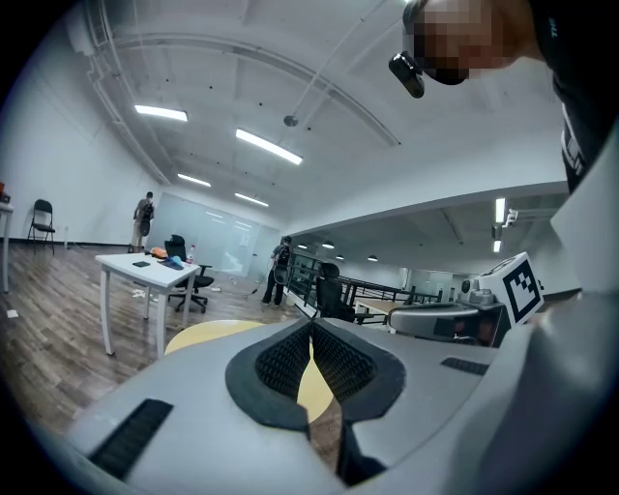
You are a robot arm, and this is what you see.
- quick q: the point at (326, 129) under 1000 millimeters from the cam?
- no
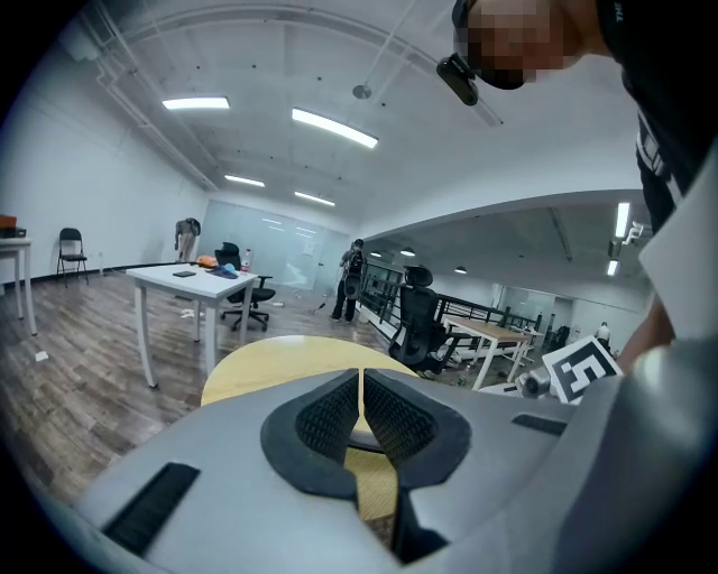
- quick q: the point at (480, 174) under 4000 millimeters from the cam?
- yes
